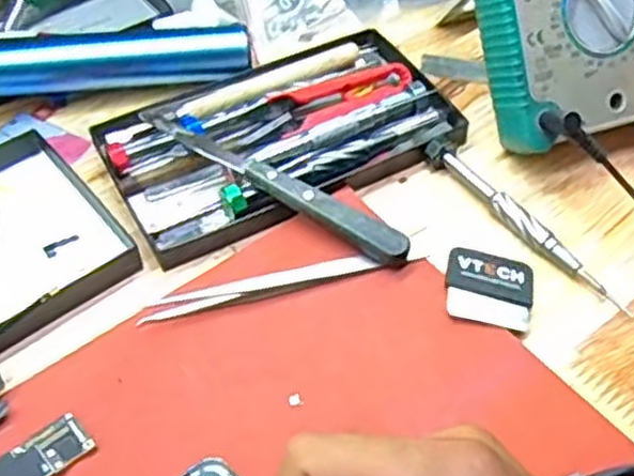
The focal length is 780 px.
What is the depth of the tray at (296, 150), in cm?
40.0
